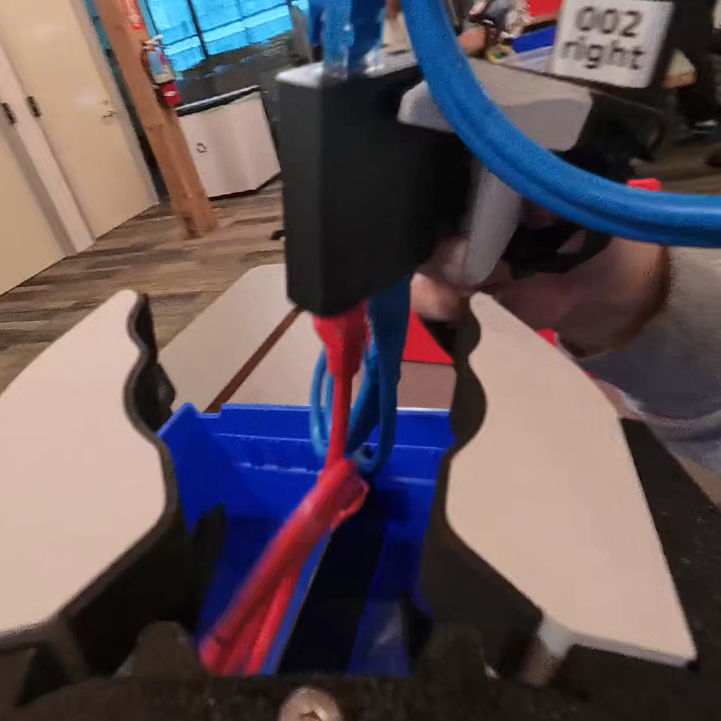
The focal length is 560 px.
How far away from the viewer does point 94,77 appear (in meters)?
4.526

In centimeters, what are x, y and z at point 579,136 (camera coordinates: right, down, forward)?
(5.7, -6.0, 15.4)

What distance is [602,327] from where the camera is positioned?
0.257 meters

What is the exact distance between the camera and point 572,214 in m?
0.111

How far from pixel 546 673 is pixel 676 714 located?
1.3cm

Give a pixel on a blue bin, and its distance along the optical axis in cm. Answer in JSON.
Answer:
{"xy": [266, 455], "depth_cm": 40.5}

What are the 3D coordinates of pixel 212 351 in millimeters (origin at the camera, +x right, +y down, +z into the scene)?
(-195, -13, 708)

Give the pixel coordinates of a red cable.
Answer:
(288,556)

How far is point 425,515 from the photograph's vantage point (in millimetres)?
379

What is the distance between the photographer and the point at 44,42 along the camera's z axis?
160.77 inches

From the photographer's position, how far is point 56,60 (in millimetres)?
4171

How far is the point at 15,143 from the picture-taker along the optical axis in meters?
3.869

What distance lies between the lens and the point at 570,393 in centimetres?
9.9

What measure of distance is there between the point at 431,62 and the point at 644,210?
0.164 ft
